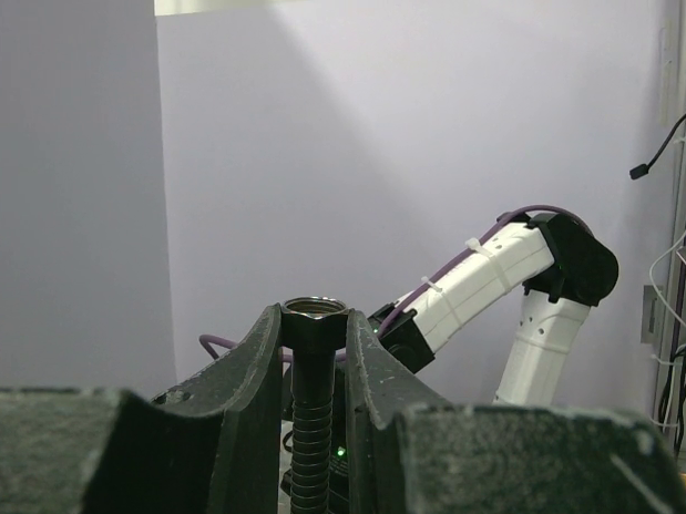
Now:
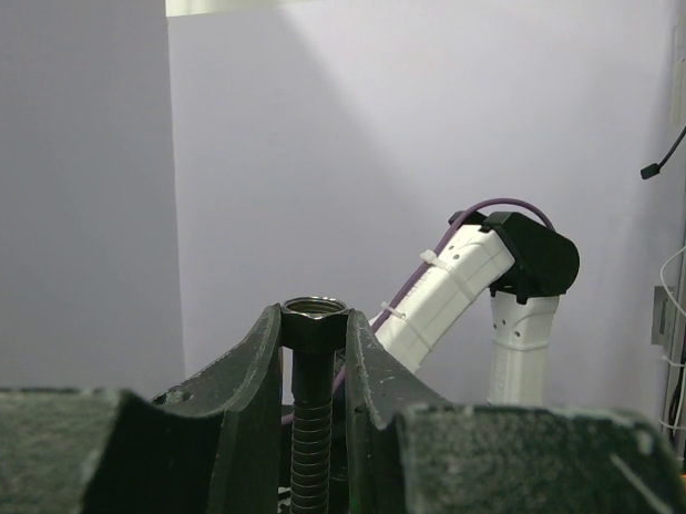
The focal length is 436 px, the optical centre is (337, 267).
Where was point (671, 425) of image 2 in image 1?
[660, 423]
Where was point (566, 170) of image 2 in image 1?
[557, 170]
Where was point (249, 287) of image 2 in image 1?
[241, 288]
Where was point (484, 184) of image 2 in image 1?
[476, 184]
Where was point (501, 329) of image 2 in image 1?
moved
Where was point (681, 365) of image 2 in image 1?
[670, 363]
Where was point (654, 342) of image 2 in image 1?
[643, 341]
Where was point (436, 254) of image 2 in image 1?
moved
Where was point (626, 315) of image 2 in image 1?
[616, 314]
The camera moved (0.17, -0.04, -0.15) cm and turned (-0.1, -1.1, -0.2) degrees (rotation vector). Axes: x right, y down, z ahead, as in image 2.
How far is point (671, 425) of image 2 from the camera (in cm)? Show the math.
In image 1: (660, 423)
Lens distortion: small
With the camera's turn undone = (660, 423) rotated by (0.1, 1.1, 0.2) degrees = (672, 426)
Shift in x = 672 − 671 = 1 px, too small to triangulate
Depth ≈ 71.3 cm
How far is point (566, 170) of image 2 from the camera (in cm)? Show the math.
In image 1: (557, 170)
Lens distortion: small
With the camera's turn undone = (557, 170) rotated by (0.1, 1.1, 0.2) degrees = (568, 169)
Shift in x = 568 − 566 = 2 px, too small to triangulate
Depth ≈ 76.5 cm
